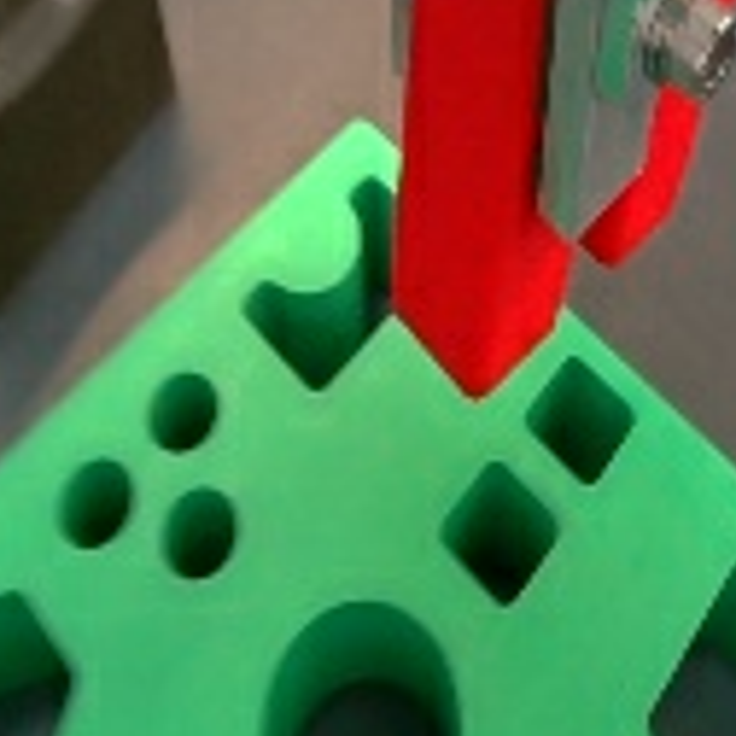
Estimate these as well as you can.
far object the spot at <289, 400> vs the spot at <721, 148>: The spot at <721, 148>.
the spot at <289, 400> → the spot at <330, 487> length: 26 millimetres.
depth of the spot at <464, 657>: 251 millimetres.
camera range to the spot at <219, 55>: 421 millimetres.
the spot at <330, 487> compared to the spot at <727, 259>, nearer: The spot at <330, 487>.
